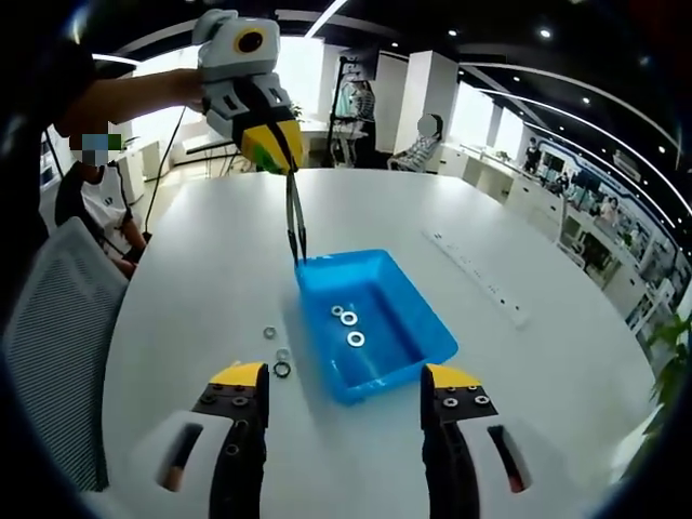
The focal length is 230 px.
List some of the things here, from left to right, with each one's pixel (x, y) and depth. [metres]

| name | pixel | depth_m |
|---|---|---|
| metal washer | [282, 355] | 0.217 |
| metal washer | [347, 318] | 0.264 |
| metal washer | [356, 338] | 0.243 |
| blue plastic tray | [397, 332] | 0.256 |
| white cabinet | [453, 162] | 2.795 |
| white power strip | [517, 313] | 0.300 |

